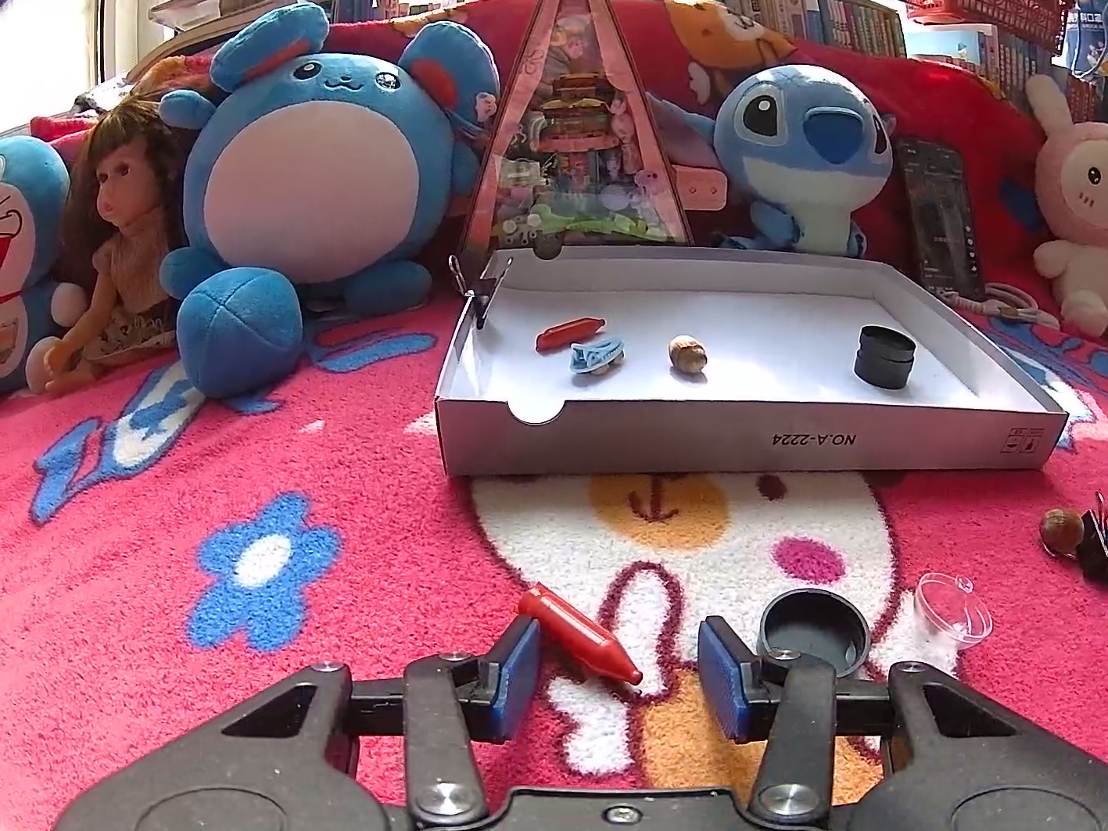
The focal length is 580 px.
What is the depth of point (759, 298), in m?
0.401
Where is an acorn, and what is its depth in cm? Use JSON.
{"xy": [688, 357], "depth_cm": 29.0}
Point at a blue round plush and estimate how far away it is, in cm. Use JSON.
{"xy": [241, 326], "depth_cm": 25.2}
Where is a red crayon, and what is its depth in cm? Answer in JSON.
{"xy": [584, 639], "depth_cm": 15.7}
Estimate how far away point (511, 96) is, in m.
0.320
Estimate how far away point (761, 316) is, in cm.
37.0
